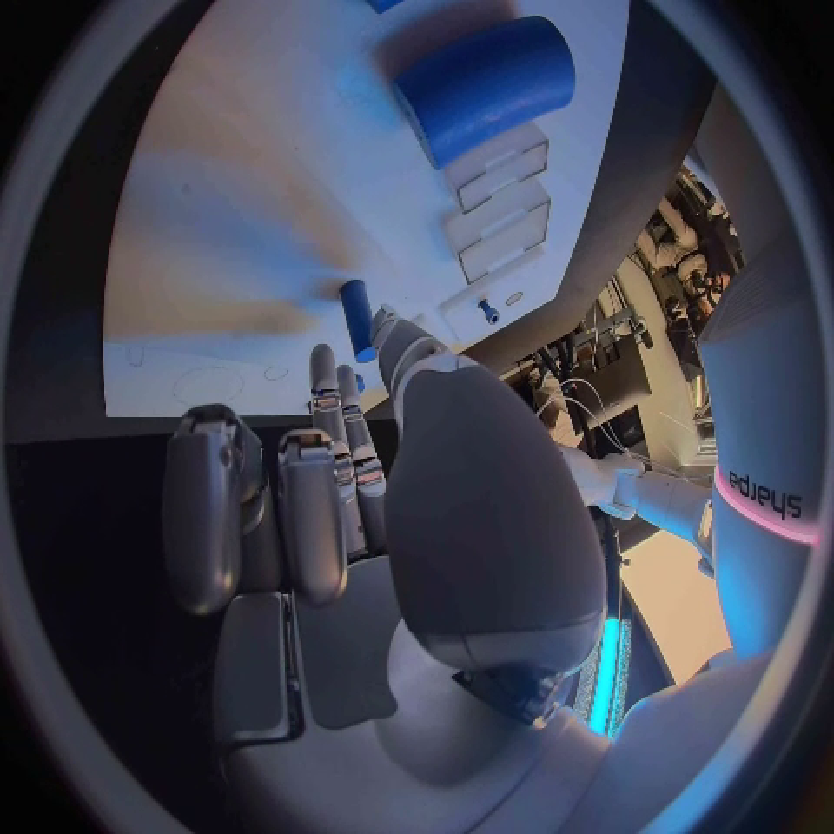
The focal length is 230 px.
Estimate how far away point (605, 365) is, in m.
1.173
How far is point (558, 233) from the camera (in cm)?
16.7
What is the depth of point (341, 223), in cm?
10.2
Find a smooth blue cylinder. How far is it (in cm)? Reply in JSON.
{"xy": [355, 296], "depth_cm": 12.8}
